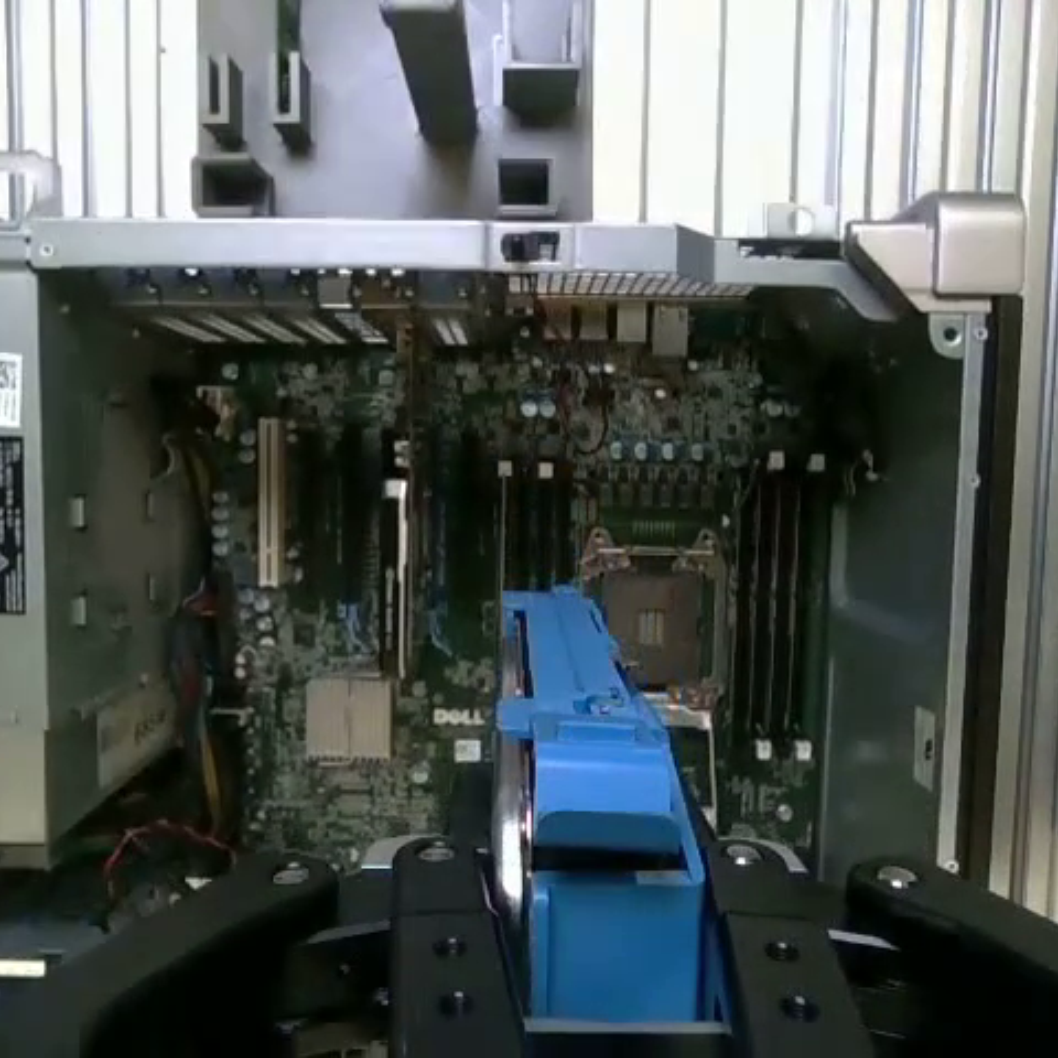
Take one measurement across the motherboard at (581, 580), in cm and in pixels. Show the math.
Real span: about 31.2 cm
Endpoints: (220, 594), (825, 571)
Apparent span = sqrt((825 - 220)^2 + (594 - 571)^2) = 605 px
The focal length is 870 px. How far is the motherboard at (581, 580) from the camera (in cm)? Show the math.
Distance = focal length * real span / apparent span = 870 * 31.2 / 605 = 44.9 cm
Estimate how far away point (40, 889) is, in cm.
37.9
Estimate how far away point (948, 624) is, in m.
0.31
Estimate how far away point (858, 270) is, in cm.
30.6
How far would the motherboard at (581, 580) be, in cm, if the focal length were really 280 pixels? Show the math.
Distance = focal length * real span / apparent span = 280 * 31.2 / 605 = 14.4 cm
